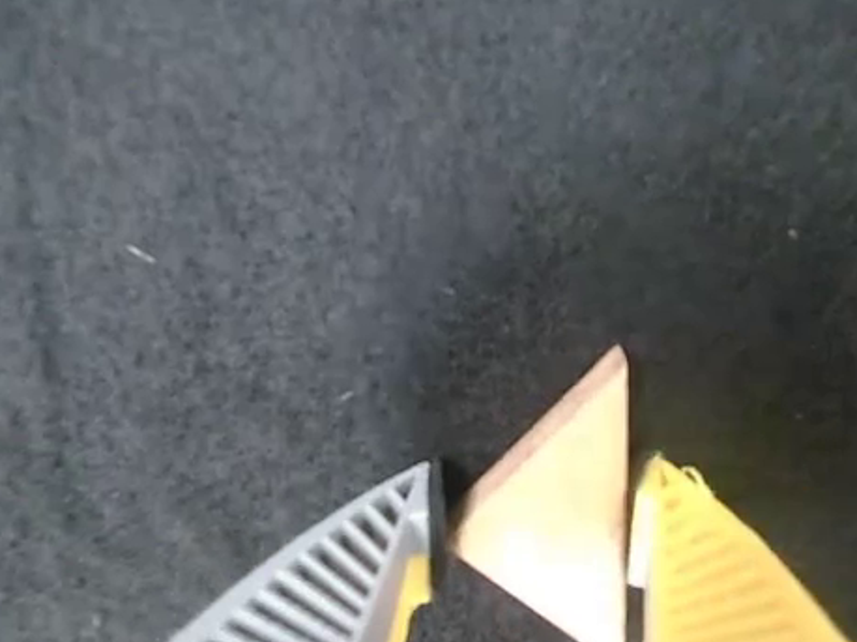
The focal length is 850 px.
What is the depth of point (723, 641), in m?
0.091
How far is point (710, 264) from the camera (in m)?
0.110
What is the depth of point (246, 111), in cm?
10.4
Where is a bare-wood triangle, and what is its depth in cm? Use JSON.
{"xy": [560, 523], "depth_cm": 11.9}
